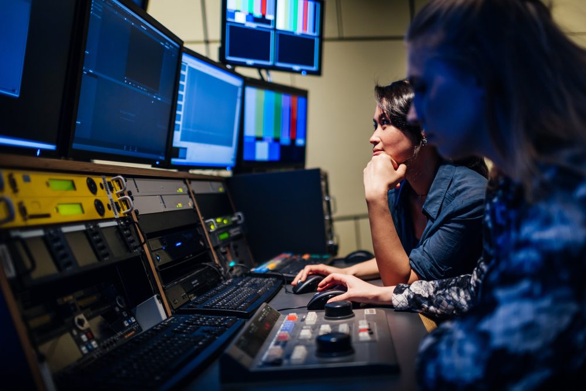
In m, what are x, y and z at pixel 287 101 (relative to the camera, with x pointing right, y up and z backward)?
(-0.03, 0.52, -2.29)

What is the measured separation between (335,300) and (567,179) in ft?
2.18

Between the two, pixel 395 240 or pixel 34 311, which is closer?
pixel 34 311

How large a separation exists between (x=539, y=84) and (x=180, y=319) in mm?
857

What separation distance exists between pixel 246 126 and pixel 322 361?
1558 mm

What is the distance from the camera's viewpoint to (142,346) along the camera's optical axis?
81 cm

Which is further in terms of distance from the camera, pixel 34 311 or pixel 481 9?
pixel 34 311

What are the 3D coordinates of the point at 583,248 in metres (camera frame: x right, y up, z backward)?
(0.33, -0.06, -0.47)

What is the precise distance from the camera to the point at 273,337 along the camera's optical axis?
2.73 ft

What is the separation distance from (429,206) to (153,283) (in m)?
0.85

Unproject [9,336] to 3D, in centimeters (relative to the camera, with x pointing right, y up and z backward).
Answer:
(-45, -22, -65)

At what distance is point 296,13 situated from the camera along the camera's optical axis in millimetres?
2213

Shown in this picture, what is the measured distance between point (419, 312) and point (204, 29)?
263cm

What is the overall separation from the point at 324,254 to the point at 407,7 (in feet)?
7.25

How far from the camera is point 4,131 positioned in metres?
0.86

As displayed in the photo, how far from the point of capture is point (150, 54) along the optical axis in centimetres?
129

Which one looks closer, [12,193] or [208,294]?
[12,193]

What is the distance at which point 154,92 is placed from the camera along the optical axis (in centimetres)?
135

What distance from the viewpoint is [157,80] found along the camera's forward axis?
1353 mm

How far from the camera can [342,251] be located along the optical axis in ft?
10.2

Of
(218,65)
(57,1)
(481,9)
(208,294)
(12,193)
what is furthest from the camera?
(218,65)

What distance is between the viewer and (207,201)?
1612mm

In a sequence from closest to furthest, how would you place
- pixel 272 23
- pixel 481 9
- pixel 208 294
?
pixel 481 9 < pixel 208 294 < pixel 272 23
